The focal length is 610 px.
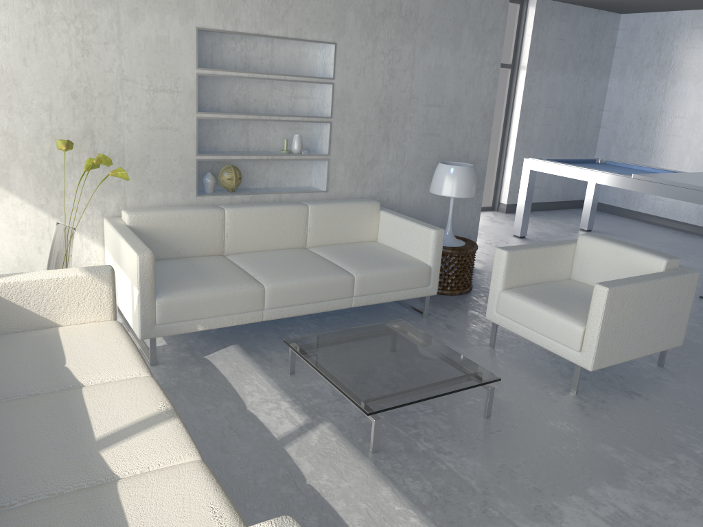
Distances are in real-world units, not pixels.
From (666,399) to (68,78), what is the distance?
139 inches

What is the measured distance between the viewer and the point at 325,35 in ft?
12.9

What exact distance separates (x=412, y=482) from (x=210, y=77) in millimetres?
2749

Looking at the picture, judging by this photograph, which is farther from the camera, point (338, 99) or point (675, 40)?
point (675, 40)

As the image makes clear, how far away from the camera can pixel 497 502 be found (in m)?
2.23

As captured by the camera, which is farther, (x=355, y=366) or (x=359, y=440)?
(x=355, y=366)

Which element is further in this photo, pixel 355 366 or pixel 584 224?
pixel 584 224

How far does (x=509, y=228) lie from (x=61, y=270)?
5192 mm

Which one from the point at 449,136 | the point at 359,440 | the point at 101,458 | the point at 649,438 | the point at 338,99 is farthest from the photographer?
the point at 449,136

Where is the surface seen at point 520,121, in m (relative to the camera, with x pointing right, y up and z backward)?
(2.03, 1.71, -7.31)

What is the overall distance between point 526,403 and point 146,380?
1788 millimetres

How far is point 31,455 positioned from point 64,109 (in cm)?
217

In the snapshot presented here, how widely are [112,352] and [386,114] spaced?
272 cm

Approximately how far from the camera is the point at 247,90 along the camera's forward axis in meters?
3.98

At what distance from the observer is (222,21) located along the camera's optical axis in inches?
140

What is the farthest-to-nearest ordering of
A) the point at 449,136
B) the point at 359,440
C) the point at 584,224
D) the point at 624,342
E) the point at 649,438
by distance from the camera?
the point at 584,224 > the point at 449,136 > the point at 624,342 > the point at 649,438 > the point at 359,440

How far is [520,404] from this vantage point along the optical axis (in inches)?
116

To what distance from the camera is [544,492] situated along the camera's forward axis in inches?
91.0

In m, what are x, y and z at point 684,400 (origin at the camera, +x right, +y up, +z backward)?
(1.70, -0.70, -3.11)

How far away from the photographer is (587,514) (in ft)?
7.23

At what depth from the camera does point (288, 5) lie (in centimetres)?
374

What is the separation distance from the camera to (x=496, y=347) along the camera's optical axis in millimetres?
3588

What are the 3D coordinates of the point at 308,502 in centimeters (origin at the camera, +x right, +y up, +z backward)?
(-15, -85, -216)
